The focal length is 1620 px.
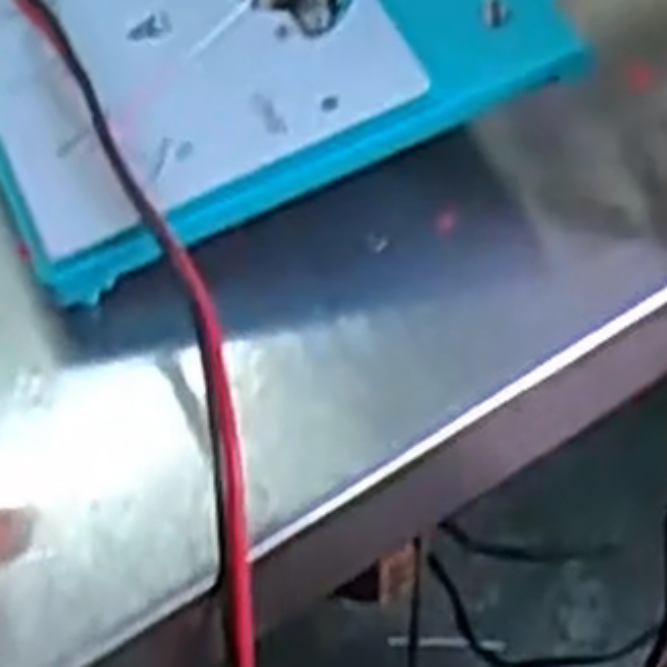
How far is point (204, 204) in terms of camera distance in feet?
1.017

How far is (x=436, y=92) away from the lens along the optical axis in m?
0.313

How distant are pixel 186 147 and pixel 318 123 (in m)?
0.026

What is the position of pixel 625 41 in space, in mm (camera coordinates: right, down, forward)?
(66, -65, 370)

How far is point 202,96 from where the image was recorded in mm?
322

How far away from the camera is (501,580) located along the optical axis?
113.3 centimetres

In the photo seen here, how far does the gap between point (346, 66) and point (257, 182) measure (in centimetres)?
3.0

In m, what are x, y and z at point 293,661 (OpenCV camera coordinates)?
(-0.026, 0.217, 1.060)

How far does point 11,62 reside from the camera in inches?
13.21

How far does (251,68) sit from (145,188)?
3.4cm

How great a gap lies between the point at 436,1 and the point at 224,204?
0.060 metres

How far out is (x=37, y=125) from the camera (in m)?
0.325

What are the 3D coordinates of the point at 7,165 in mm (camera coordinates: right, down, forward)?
(-65, -33, 324)

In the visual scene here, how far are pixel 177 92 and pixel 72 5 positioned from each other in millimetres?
36

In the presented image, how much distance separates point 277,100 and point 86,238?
0.150 feet

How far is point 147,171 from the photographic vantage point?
312 millimetres

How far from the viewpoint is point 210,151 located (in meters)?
0.314

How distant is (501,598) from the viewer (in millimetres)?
1131
